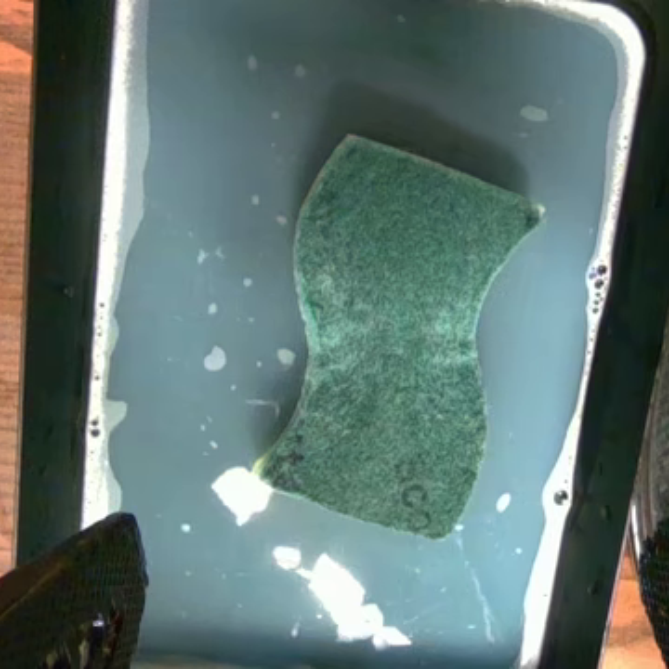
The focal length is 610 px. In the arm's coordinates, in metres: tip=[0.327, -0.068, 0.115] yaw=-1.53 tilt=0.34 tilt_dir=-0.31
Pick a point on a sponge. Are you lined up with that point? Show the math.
Sponge: at (400, 335)
Spot straight below the gripper: (353, 400)
Error right in the picture: about 0.015 m
Error up in the picture: about 0.020 m
Picture right, in the arm's axes = (cos(yaw), sin(yaw)) = (cos(-1.53), sin(-1.53)) = (0.041, -0.999)
Picture up, in the arm's axes = (-sin(yaw), cos(yaw)) = (0.999, 0.041)
Move = error right * picture right + error up * picture up = 0.015 * (0.041, -0.999) + 0.020 * (0.999, 0.041) = (0.021, -0.014) m
Target = tip + move = (0.327, -0.068) + (0.021, -0.014) = (0.348, -0.082) m
Distance to move = sqrt(0.021^2 + (-0.014)^2) = 0.025 m
Lined up (within 0.02 m)? 0.025 >= 0.02, so no
